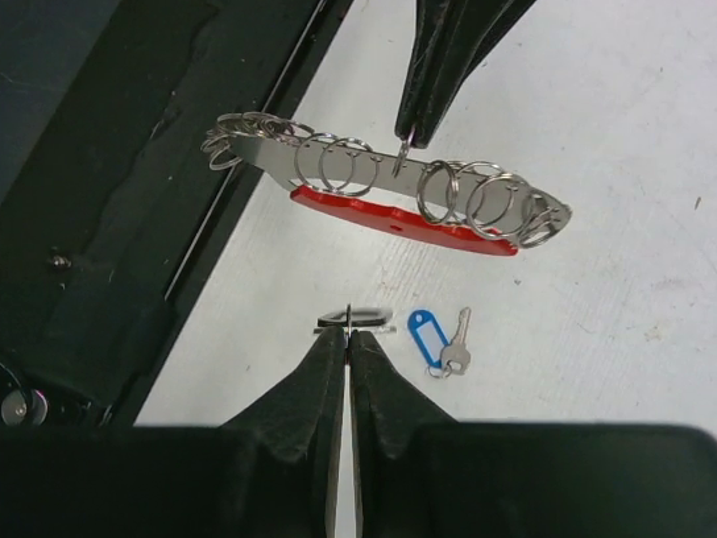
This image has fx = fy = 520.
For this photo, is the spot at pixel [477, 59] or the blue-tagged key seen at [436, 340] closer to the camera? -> The closer one is the spot at pixel [477, 59].
